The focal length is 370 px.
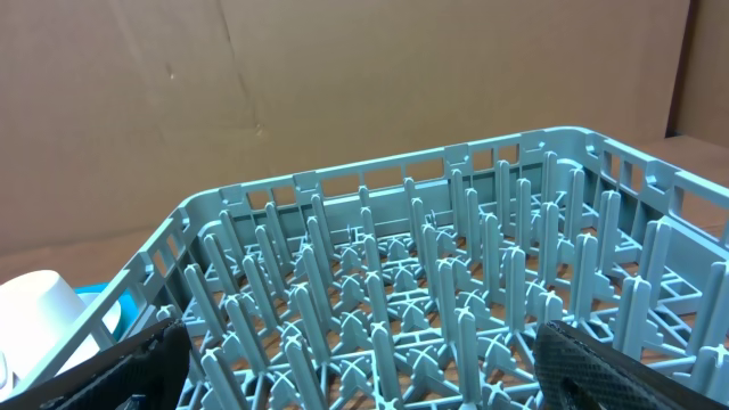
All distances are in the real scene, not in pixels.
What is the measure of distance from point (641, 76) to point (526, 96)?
17.5cm

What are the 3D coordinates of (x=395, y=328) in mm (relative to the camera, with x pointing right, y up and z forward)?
(33, -119, 353)

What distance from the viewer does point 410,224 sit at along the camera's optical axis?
464mm

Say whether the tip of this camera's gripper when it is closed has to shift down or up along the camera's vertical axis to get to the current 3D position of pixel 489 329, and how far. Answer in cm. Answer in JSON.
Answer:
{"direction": "down", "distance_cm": 7.7}

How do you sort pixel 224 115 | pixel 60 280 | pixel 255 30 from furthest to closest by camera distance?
pixel 224 115 → pixel 255 30 → pixel 60 280

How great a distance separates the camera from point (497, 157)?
0.449 metres

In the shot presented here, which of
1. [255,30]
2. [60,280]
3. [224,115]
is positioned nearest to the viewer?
[60,280]

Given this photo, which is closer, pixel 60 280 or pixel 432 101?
pixel 60 280

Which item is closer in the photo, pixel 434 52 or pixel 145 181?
pixel 434 52

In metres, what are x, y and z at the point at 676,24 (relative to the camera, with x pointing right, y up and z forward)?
(0.455, 0.259, 0.530)

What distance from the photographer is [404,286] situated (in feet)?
1.317

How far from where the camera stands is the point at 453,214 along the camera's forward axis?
1.514 feet

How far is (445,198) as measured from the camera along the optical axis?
1.535 ft

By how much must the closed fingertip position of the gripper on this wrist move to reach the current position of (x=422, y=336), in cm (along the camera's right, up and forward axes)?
(5.4, -8.3, 23.1)

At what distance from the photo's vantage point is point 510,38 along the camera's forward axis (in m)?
0.535

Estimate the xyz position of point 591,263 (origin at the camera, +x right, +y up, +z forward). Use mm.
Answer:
(182, -48, 290)

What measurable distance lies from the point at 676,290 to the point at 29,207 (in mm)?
896

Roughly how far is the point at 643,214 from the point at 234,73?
0.536 metres

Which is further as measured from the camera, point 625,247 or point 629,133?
point 629,133

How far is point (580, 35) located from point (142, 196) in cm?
73.5

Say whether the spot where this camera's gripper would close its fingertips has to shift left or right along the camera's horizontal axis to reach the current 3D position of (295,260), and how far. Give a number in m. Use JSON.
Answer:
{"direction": "left", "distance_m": 0.084}

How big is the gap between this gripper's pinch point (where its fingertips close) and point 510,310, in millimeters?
244

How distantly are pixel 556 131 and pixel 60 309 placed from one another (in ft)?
1.838

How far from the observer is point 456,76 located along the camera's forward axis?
556 millimetres

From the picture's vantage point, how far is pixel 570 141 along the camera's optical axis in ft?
1.440

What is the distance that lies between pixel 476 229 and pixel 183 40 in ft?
1.560

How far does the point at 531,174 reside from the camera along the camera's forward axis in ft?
1.517
